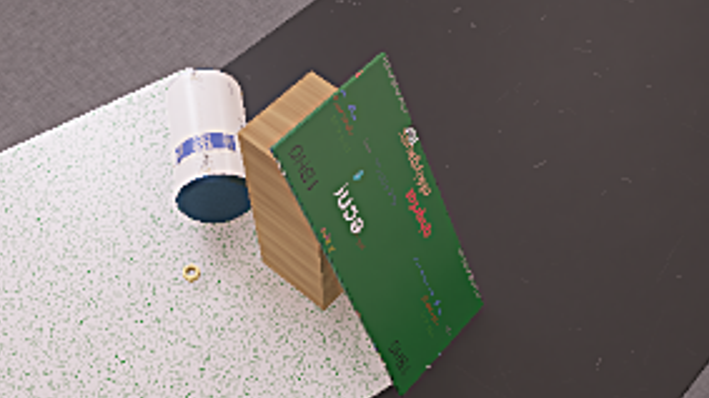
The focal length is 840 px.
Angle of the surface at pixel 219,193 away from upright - 1 deg
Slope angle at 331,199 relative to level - 62 deg
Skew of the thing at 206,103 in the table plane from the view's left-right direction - 79 deg
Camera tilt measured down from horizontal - 55 deg
